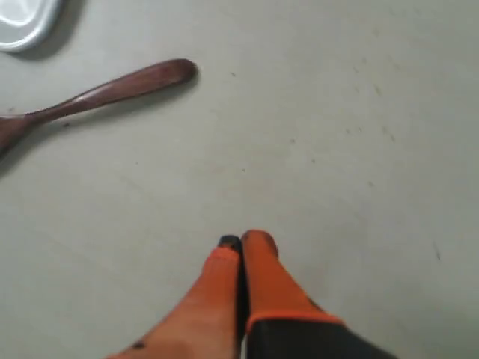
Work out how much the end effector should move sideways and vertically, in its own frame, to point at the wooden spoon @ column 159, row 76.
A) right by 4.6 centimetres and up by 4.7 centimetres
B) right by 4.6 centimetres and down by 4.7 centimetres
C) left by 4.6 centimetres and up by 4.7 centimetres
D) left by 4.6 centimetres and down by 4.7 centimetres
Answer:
C) left by 4.6 centimetres and up by 4.7 centimetres
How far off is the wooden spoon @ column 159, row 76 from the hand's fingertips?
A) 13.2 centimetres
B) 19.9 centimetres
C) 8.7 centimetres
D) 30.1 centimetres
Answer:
A) 13.2 centimetres
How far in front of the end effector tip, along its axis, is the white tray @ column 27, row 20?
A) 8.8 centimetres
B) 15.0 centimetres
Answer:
B) 15.0 centimetres
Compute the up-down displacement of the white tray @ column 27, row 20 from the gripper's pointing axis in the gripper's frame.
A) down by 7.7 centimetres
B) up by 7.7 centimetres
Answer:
B) up by 7.7 centimetres
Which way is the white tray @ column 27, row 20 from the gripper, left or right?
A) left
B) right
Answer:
A) left
